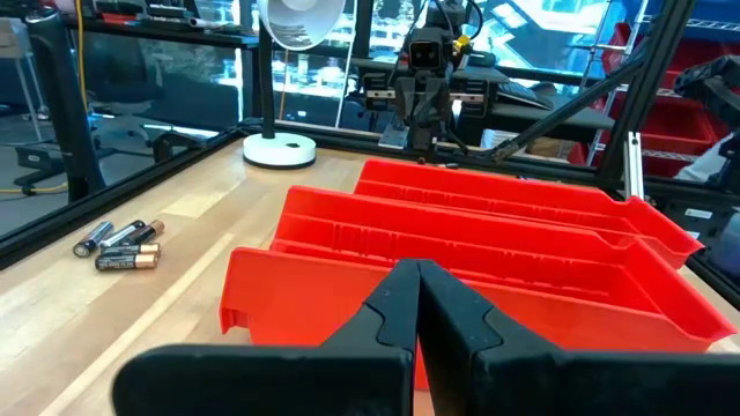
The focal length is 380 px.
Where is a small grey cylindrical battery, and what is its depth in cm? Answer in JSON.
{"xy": [83, 249], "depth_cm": 35.6}
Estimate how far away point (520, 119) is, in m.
1.046
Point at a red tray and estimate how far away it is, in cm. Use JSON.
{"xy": [548, 202], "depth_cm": 38.8}
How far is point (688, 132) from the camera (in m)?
1.570
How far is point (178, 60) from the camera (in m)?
3.179
